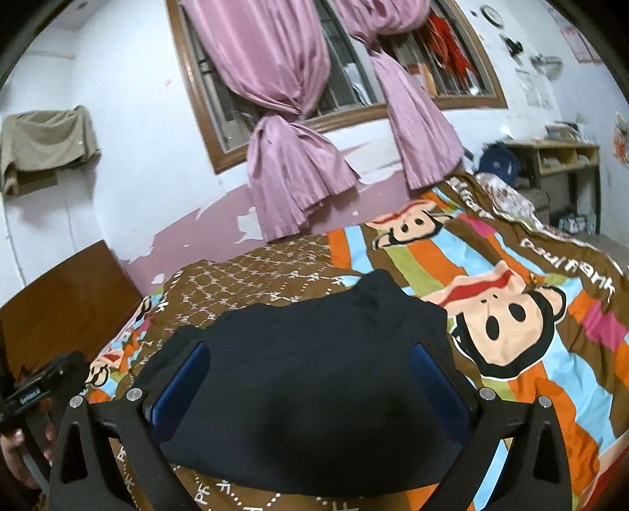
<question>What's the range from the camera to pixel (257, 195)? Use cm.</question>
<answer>The distance from the camera to pixel (257, 195) is 105.2cm.</answer>
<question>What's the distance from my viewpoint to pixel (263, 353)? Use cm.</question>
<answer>From where the picture was taken, pixel (263, 353) is about 29.3cm away.</answer>
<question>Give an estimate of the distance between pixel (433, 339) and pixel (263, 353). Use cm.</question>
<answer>In the real scene, pixel (433, 339) and pixel (263, 353) are separated by 20.9cm, point to point.</answer>
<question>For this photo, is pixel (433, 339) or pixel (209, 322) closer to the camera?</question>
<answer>Of pixel (433, 339) and pixel (209, 322), the camera is closer to pixel (433, 339).</answer>
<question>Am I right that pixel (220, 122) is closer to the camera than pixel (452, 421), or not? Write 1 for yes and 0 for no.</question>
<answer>0</answer>
